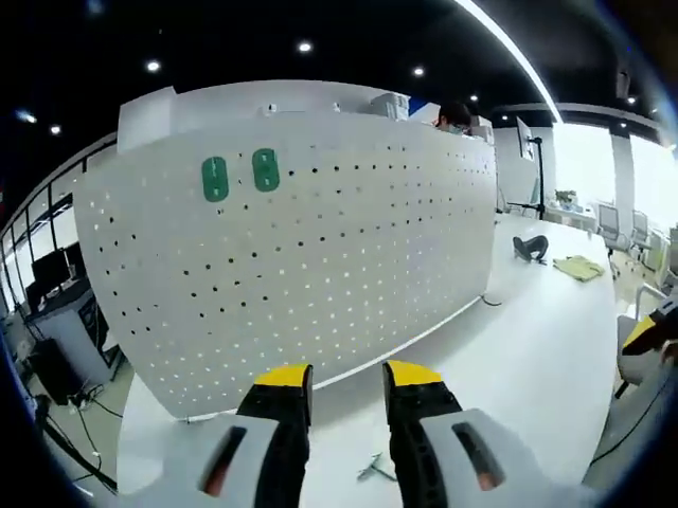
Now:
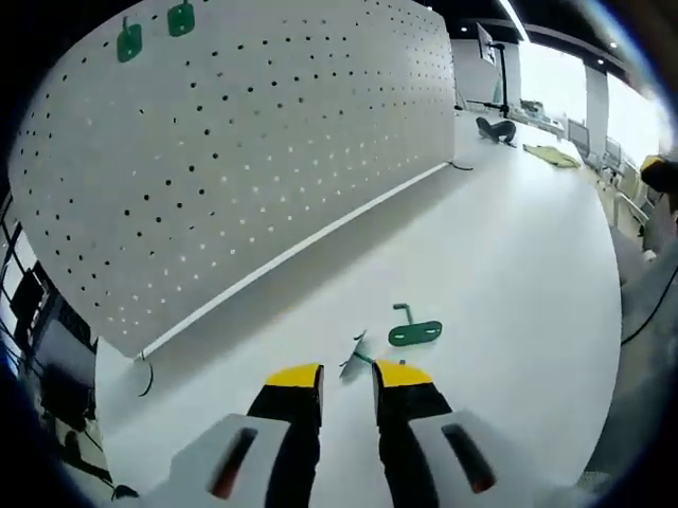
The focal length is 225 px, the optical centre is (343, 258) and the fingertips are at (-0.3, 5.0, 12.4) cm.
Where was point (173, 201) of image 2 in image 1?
[238, 299]
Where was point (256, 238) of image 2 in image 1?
[304, 344]
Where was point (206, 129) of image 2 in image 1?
[277, 247]
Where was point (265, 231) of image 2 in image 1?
[313, 339]
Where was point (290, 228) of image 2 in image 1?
[335, 345]
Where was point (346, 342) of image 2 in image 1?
[366, 457]
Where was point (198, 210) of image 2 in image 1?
[259, 312]
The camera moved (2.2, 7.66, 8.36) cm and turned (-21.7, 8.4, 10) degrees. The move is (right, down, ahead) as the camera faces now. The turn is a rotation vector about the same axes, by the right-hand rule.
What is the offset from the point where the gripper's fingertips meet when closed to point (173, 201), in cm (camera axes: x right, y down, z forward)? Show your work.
Match in image 1: (238, 299)
Lens distortion: too large to triangulate
Depth by eye: about 16.0 cm
Right of the camera: about -16.0 cm
Down from the camera: about -5.4 cm
Offset = (right, down, depth) - fingertips = (-16.0, -5.4, 16.0) - (-0.3, 5.0, 12.4) = (-15.7, -10.4, 3.6) cm
Is that point where the fingertips would close? no
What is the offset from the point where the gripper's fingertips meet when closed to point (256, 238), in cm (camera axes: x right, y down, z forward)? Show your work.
Match in image 1: (304, 344)
Lens distortion: too large to triangulate
Depth by eye: about 24.2 cm
Right of the camera: about -9.9 cm
Down from the camera: about -2.3 cm
Offset = (right, down, depth) - fingertips = (-9.9, -2.3, 24.2) - (-0.3, 5.0, 12.4) = (-9.6, -7.3, 11.8) cm
Is that point where the fingertips would close? no
